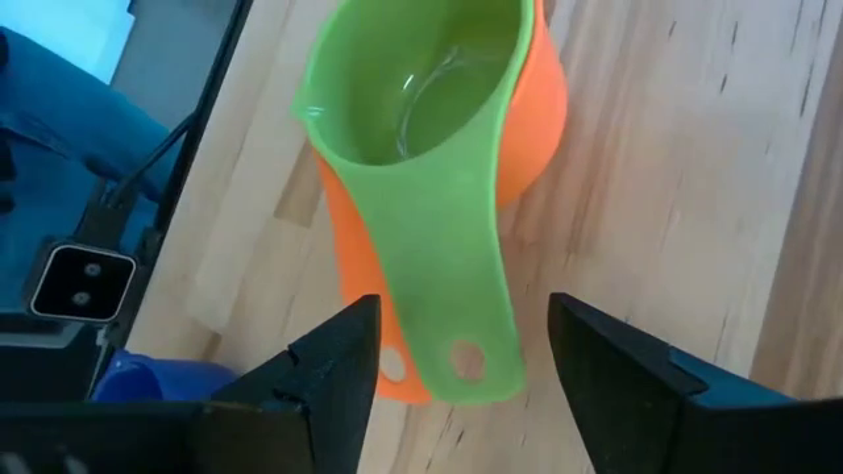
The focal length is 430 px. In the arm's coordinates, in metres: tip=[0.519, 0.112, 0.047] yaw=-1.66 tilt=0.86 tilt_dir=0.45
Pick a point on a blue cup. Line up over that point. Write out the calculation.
Blue cup: pixel (141, 379)
Spot straight below the gripper: (470, 311)
Offset right in the picture ~ -0.178 m
Offset up in the picture ~ -0.015 m
Picture right, in the arm's axes = (cos(yaw), sin(yaw)) = (cos(-1.66), sin(-1.66)) = (-0.089, -0.996)
Picture up, in the arm's axes = (-sin(yaw), cos(yaw)) = (0.996, -0.089)
Move = offset right * picture right + offset up * picture up = -0.178 * (-0.089, -0.996) + (-0.015) * (0.996, -0.089) = (0.001, 0.179) m
New position = tip + move = (0.519, 0.112) + (0.001, 0.179) = (0.520, 0.291) m
Length of the move = sqrt(0.001**2 + 0.179**2) = 0.179 m
Lined up before the move (within 0.02 m)? 0.179 >= 0.02, so no
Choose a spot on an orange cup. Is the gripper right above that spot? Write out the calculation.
Orange cup: pixel (536, 113)
Spot straight below the gripper: (470, 311)
Offset right in the picture ~ 0.020 m
Offset up in the picture ~ 0.055 m
Picture right, in the arm's axes = (cos(yaw), sin(yaw)) = (cos(-1.66), sin(-1.66)) = (-0.089, -0.996)
Picture up, in the arm's axes = (-sin(yaw), cos(yaw)) = (0.996, -0.089)
Move = offset right * picture right + offset up * picture up = 0.020 * (-0.089, -0.996) + 0.055 * (0.996, -0.089) = (0.053, -0.025) m
New position = tip + move = (0.519, 0.112) + (0.053, -0.025) = (0.572, 0.087) m
Length of the move = sqrt(0.053**2 + (-0.025)**2) = 0.059 m
Lined up (within 0.02 m)? 0.059 >= 0.02, so no
